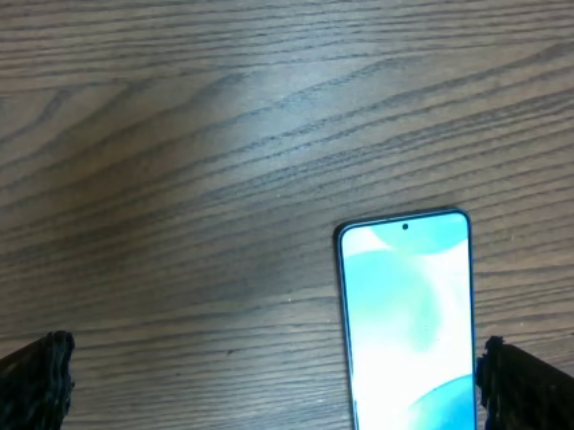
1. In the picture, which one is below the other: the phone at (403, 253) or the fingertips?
The fingertips
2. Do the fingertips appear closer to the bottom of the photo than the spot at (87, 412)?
No
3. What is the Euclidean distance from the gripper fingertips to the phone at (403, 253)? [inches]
About 6.2 in
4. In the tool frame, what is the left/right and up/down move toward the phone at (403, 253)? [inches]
Right 2.7 in, then down 2.1 in
